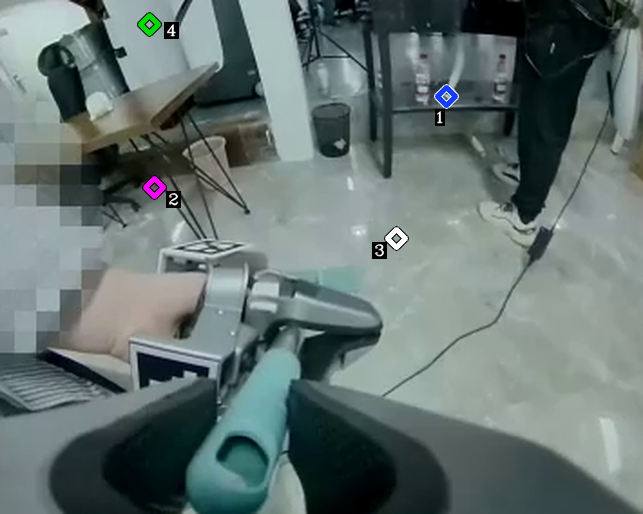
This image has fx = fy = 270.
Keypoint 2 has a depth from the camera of 1.64 metres.
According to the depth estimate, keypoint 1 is 1.23 metres from the camera.
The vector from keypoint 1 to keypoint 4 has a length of 1.82 metres.
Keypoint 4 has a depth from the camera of 1.17 metres.
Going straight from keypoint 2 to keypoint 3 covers 1.60 metres.
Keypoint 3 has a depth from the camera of 1.18 metres.
